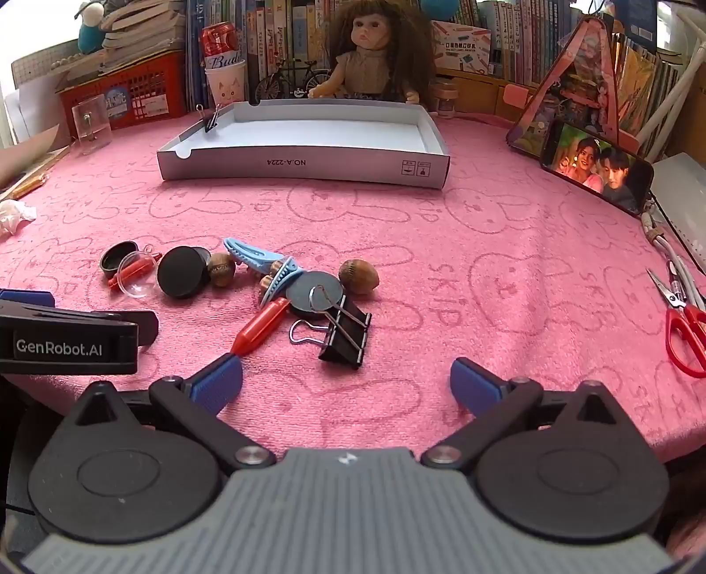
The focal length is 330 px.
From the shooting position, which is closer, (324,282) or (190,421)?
(190,421)

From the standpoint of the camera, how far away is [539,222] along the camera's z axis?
0.265m

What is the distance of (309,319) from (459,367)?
0.087 metres

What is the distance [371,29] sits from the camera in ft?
1.335

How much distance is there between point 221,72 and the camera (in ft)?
1.544

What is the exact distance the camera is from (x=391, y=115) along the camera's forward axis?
45.5 centimetres

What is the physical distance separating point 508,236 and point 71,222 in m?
0.440

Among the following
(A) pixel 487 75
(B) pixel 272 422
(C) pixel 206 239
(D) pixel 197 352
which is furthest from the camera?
(A) pixel 487 75

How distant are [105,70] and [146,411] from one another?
80.3 cm

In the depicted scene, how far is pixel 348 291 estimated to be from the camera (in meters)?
0.199

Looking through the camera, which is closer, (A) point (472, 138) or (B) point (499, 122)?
(A) point (472, 138)

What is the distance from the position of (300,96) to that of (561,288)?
57.7cm

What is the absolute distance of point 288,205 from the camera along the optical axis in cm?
27.0

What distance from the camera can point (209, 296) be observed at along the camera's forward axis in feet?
0.628

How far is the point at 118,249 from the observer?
21.0cm

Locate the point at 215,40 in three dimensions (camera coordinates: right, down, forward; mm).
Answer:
(-235, -424, 427)

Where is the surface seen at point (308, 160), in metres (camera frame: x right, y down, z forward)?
(-0.038, -0.114, 0.292)

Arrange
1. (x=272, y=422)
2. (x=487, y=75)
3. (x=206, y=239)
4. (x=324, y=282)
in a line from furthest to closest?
(x=487, y=75) > (x=206, y=239) > (x=324, y=282) > (x=272, y=422)

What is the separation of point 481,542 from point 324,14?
71.3cm

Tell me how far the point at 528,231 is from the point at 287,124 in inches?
14.46

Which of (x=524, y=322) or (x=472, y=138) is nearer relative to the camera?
(x=524, y=322)

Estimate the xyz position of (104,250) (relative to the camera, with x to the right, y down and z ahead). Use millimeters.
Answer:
(-210, -27, 224)

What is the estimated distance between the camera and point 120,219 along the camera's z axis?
26.0 centimetres
